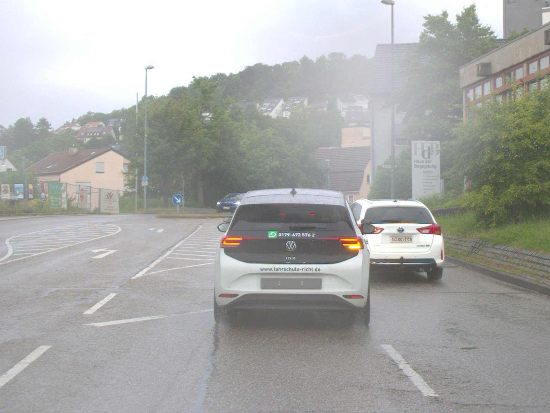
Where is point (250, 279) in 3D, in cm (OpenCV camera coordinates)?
(-26, 76, 1240)

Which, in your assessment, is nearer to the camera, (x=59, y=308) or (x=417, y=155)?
(x=59, y=308)

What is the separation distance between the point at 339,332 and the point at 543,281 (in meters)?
7.63

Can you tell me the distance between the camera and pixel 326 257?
12.4 m

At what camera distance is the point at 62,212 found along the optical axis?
67.9 meters

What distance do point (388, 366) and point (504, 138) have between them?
58.5 ft

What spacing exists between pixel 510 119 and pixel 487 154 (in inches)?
55.4

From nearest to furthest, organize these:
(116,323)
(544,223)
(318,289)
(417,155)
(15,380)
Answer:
(15,380)
(318,289)
(116,323)
(544,223)
(417,155)

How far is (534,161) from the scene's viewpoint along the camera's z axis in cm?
2786

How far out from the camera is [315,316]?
12435mm

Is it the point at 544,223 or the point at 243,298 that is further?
the point at 544,223

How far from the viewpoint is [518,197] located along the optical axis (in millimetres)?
27634

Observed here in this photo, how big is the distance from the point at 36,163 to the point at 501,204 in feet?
151

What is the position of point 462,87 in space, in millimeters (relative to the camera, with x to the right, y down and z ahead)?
(8638, -5462, 54305)

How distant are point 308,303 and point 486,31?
4607cm

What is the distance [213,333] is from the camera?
40.7 ft

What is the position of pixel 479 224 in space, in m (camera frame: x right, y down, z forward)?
(5.27, 0.45, 30.33)

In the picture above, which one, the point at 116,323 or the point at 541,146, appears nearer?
the point at 116,323

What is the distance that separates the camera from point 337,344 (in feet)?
39.7

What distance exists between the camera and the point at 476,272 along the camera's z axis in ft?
75.7

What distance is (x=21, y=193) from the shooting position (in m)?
69.2

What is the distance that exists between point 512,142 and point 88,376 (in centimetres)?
1910

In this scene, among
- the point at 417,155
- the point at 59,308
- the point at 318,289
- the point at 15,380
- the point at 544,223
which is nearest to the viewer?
the point at 15,380
